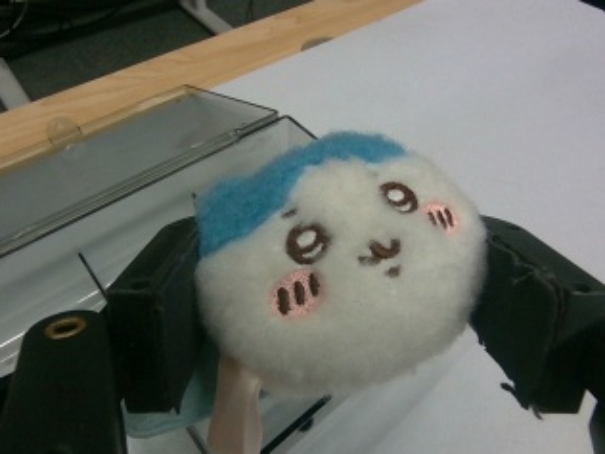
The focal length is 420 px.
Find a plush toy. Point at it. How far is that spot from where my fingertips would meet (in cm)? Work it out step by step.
Where the fingertips would meet: pixel (334, 257), depth ≈ 11.4 cm
Plush toy: pixel (341, 263), depth ≈ 6.6 cm
Ahead = object depth - fingertip depth = 6.6 - 11.4 = -4.8 cm
Right of the fingertips ≈ -0.3 cm
Down from the fingertips ≈ -0.2 cm
Straight-line distance = √(ahead² + right² + down²) = √((-4.8)² + (-0.3)² + (-0.2)²) = 4.8 cm
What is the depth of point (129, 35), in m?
1.65
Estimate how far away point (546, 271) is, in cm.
6.9
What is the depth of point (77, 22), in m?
1.71
